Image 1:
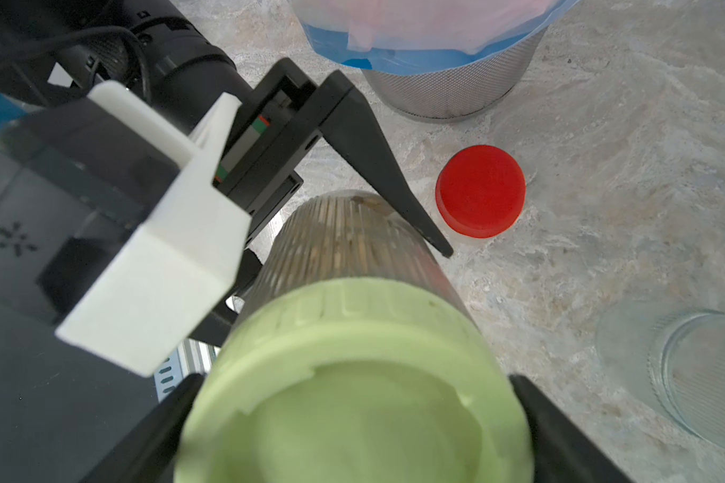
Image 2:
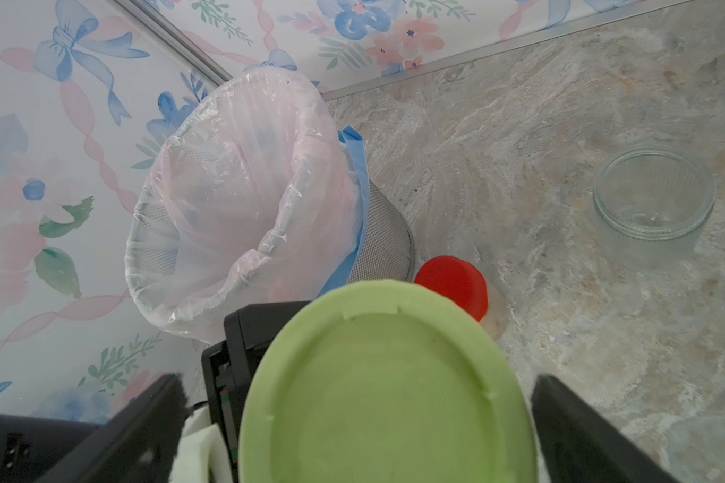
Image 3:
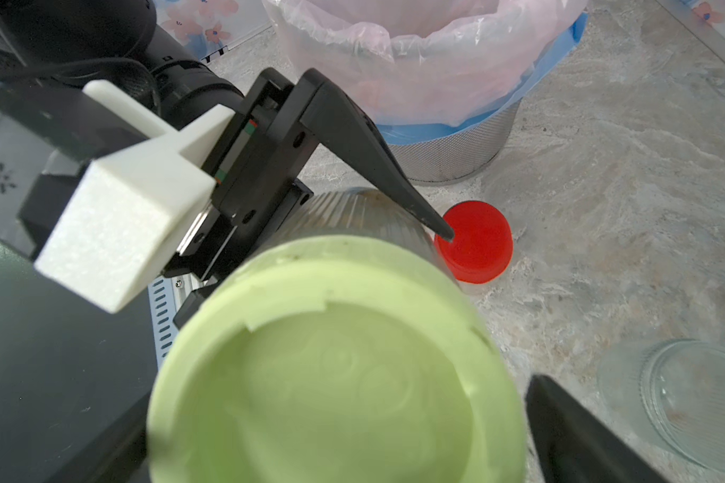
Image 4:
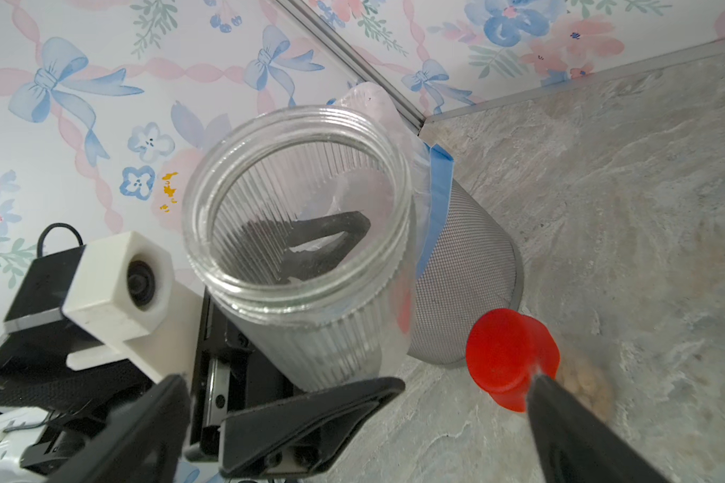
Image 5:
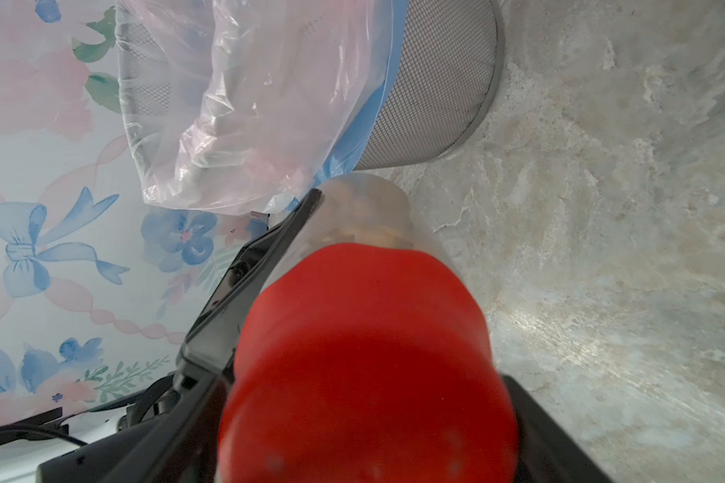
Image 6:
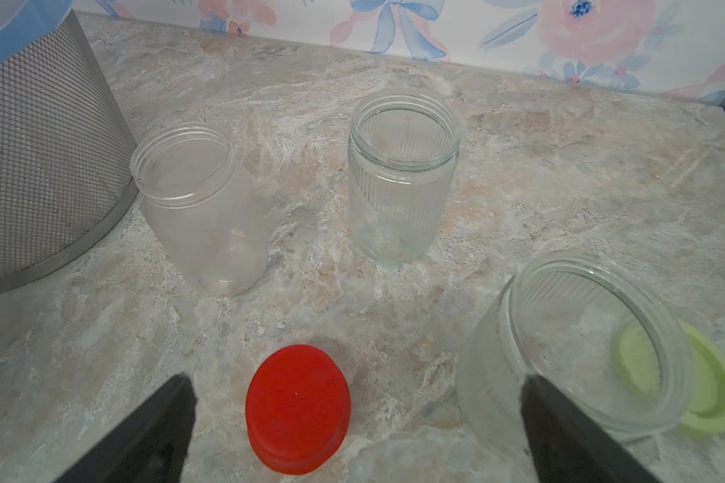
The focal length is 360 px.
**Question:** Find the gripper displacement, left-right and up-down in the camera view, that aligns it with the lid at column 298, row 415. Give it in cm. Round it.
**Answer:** left 4, then down 14

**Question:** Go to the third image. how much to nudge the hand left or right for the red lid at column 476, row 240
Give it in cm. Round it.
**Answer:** right 10

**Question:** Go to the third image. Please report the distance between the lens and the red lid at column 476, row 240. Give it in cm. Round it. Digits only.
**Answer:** 33

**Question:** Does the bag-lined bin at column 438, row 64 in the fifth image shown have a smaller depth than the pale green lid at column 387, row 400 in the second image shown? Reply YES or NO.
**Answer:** NO.

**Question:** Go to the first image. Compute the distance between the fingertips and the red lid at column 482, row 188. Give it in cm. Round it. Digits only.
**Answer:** 22

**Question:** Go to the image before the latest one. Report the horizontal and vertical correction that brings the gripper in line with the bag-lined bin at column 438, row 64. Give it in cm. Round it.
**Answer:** right 6, then up 4

